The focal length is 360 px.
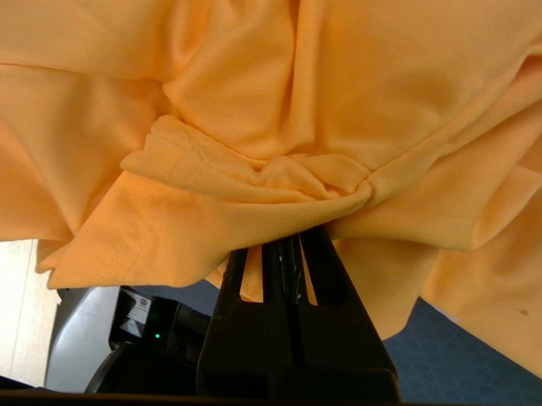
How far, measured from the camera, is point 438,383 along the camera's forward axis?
0.510 ft

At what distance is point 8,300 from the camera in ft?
3.298

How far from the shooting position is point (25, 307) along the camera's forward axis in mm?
1000

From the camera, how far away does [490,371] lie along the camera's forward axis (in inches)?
5.75

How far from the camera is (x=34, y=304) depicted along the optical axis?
0.984 meters

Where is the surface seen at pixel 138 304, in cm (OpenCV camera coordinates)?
(-24.0, 18.4, 63.8)

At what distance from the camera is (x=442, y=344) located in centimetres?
14.8

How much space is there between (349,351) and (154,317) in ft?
2.111

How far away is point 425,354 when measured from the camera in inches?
5.97

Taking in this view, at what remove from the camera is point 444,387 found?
0.156 metres

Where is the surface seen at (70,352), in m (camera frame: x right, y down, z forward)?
(-0.381, 0.284, 0.657)

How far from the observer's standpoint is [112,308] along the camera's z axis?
600 mm

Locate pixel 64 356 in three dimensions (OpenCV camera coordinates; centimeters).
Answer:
(-39.6, 29.5, 66.4)
